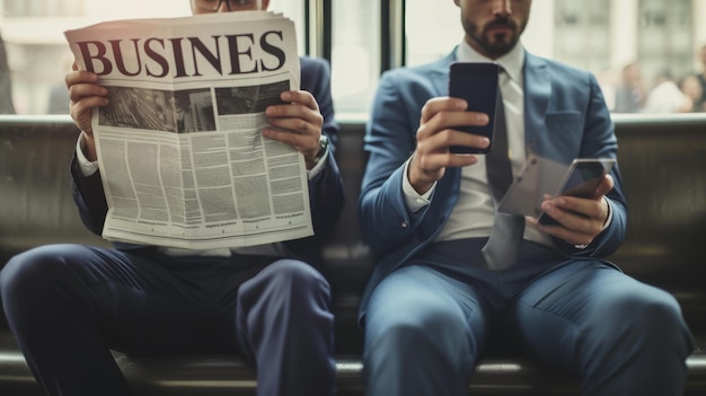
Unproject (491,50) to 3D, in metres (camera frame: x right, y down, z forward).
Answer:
(0.35, -0.37, 1.80)

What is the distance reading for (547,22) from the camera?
2.99 metres

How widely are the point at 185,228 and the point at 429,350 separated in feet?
1.92

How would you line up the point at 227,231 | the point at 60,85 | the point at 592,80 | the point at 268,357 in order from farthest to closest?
the point at 60,85 → the point at 592,80 → the point at 227,231 → the point at 268,357

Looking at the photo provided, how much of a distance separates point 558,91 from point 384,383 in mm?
931

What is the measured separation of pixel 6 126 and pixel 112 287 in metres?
0.97

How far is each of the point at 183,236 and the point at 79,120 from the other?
321mm

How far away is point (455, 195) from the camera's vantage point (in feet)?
5.44

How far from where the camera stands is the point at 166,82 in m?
1.41

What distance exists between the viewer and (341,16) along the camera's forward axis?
2.97 meters

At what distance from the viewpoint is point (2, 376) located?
1.48 m

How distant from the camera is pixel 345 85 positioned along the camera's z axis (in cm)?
296

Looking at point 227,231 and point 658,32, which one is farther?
point 658,32

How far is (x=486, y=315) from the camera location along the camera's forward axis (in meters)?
1.52

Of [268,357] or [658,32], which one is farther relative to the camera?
[658,32]

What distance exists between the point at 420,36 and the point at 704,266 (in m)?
1.43

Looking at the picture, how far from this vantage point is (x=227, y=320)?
154 cm

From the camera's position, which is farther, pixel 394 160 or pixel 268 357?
pixel 394 160

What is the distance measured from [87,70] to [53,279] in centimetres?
43

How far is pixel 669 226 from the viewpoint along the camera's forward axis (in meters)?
2.00

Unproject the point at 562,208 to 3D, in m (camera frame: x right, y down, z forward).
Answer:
(0.42, 0.02, 1.43)

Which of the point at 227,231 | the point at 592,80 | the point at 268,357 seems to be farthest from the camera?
the point at 592,80

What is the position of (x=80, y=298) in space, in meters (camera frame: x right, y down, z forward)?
(-0.51, 0.19, 1.34)
